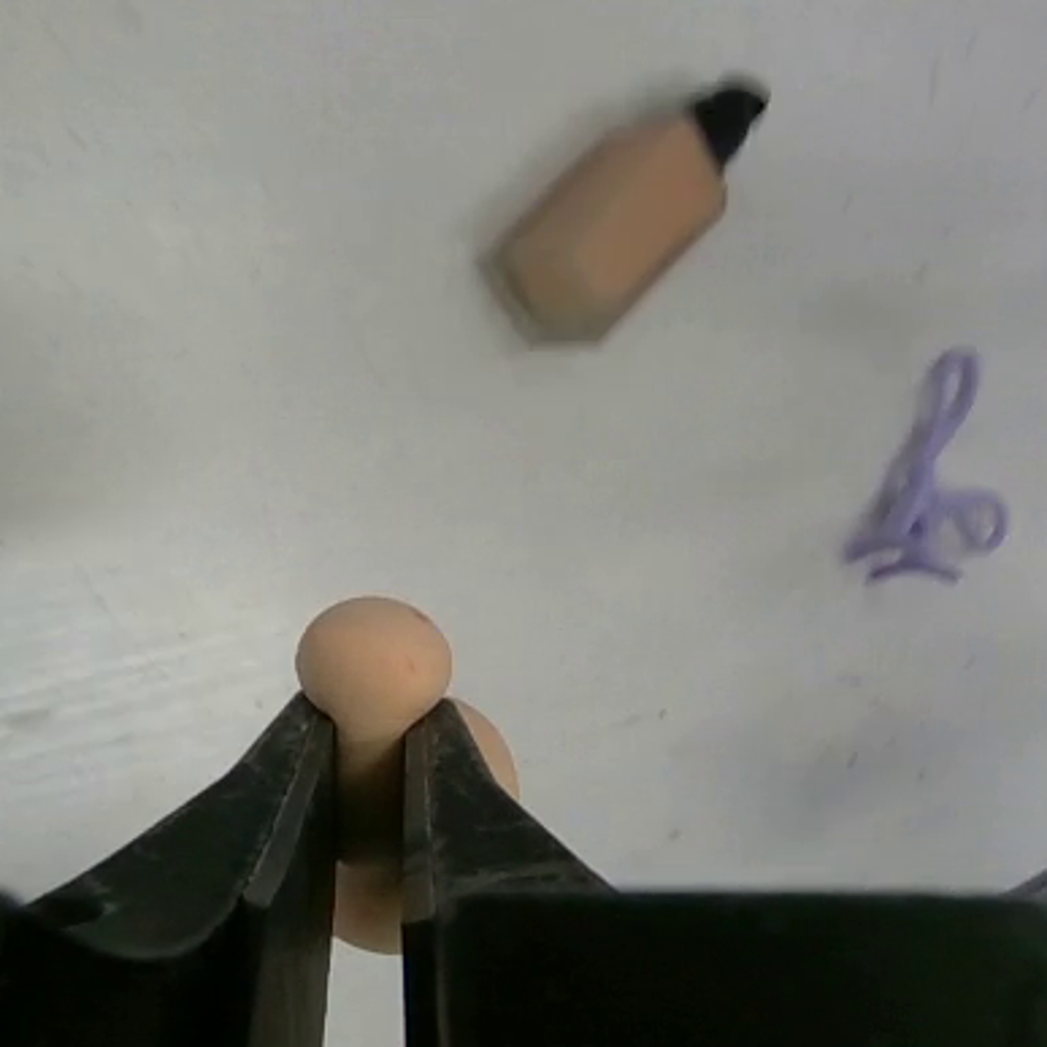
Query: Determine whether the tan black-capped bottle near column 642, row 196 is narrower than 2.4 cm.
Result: no
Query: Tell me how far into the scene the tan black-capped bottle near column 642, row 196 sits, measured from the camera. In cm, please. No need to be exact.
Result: The tan black-capped bottle near column 642, row 196 is at a depth of 28 cm.
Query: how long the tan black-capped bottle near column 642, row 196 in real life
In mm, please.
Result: The physical length of the tan black-capped bottle near column 642, row 196 comes to roughly 93 mm.
